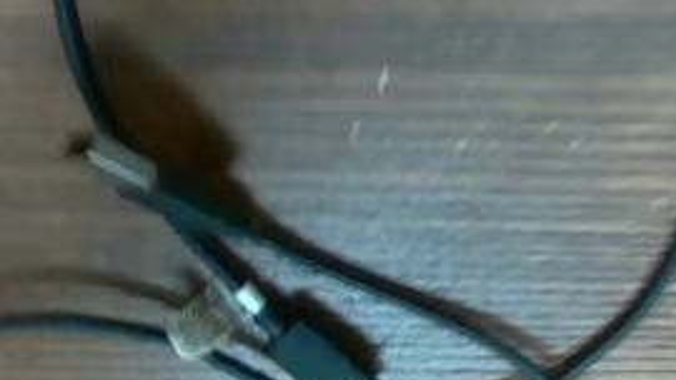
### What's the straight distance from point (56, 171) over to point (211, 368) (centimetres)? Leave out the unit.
5.3

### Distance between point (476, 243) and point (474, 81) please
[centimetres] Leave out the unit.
3.3

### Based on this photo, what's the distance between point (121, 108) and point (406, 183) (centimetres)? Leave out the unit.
5.5

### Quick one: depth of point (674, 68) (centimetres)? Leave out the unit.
14.8

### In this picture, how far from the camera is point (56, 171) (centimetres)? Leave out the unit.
15.8

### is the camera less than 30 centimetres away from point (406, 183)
yes

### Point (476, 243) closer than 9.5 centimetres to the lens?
no

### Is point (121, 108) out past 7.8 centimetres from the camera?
yes

